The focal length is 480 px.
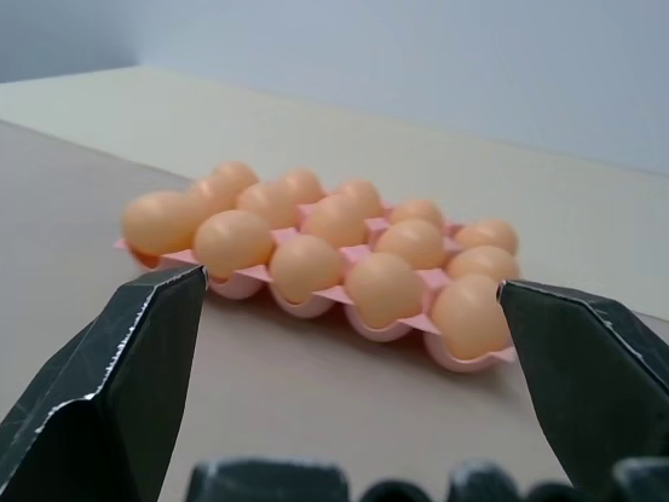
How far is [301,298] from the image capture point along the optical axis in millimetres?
258

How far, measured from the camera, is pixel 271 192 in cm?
33.2

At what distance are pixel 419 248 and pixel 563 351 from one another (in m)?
0.211

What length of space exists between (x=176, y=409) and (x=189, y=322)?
0.016 meters

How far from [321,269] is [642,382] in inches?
7.92

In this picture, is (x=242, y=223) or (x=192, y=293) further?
(x=242, y=223)

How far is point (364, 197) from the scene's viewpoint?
33.5 cm

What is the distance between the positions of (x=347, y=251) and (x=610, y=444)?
23.0cm

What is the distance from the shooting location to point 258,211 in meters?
0.314

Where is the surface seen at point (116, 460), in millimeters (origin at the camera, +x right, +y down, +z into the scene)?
(-28, 27, 59)

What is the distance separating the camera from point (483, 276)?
0.869 feet

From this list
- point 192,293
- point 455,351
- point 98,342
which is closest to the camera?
point 98,342

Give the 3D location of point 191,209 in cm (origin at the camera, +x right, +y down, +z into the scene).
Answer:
(-9.1, -2.6, 30.2)

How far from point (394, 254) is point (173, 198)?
0.143m

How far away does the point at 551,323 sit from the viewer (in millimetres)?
83

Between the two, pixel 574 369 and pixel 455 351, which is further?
pixel 455 351

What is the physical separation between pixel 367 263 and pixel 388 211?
103 millimetres

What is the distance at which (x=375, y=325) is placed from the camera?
0.813 ft

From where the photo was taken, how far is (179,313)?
0.081m

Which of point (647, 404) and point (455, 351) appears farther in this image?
point (455, 351)

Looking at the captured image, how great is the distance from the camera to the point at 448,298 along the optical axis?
0.805 ft

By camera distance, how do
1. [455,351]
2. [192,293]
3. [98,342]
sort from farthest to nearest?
[455,351]
[192,293]
[98,342]

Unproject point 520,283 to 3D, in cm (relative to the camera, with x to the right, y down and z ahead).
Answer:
(3.6, 0.6, 9.4)
